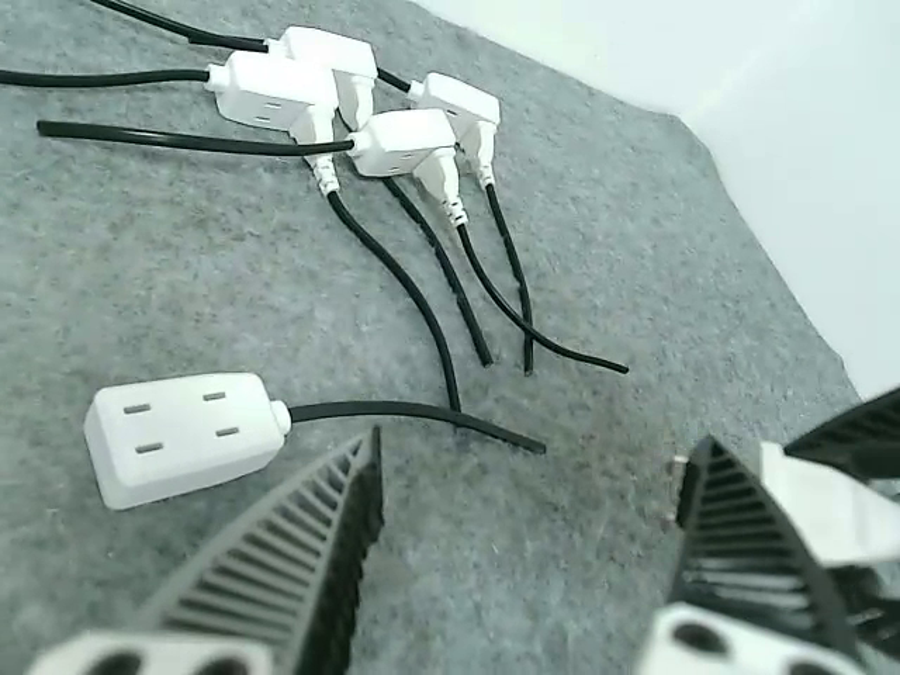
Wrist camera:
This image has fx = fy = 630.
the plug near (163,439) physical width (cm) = 3.3
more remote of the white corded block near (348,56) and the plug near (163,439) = white corded block
